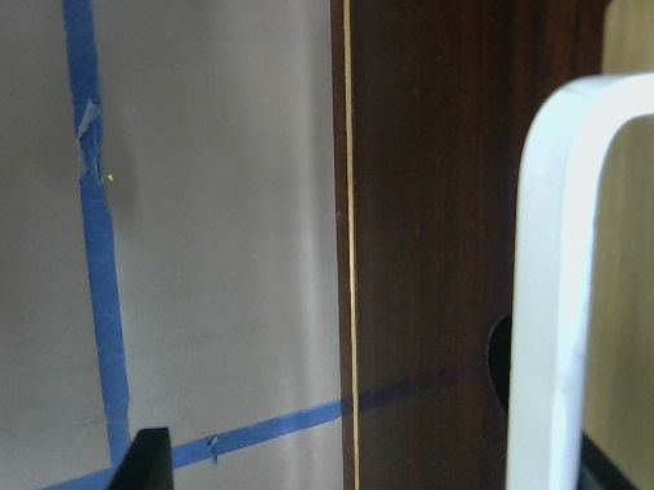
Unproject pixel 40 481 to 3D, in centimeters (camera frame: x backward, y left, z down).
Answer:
(-23.0, 10.9, 9.1)

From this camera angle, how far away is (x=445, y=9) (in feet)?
0.61

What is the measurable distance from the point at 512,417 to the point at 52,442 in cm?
17.9

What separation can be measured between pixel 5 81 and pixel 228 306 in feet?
0.39

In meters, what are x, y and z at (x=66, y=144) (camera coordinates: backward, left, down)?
(-0.210, 0.092, -0.036)

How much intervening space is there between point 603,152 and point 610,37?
4.2 centimetres

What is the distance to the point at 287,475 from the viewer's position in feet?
0.94

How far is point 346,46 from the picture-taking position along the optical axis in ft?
0.79

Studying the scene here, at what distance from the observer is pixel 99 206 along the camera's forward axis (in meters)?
0.22

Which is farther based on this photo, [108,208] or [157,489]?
[108,208]

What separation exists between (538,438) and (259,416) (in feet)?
0.55

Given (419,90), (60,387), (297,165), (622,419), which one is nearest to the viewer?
(622,419)

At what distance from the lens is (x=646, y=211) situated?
0.14m

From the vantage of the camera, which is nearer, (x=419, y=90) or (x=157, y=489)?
(x=157, y=489)

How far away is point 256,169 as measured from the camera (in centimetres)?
24.6

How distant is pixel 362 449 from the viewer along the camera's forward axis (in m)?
0.28

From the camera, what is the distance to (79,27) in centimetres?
20.4

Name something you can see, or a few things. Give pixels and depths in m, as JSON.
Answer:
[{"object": "white handle", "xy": [555, 299], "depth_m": 0.118}]
